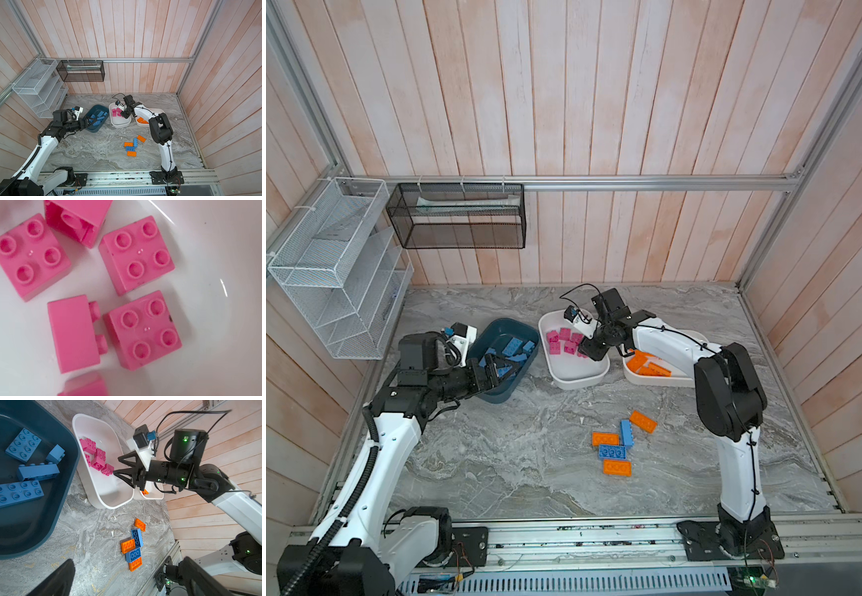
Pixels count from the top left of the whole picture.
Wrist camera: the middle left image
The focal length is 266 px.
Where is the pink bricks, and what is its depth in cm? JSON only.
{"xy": [29, 256], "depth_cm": 13.8}
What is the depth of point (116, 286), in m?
0.154
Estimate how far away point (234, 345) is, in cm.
14.8
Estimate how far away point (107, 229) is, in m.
0.165
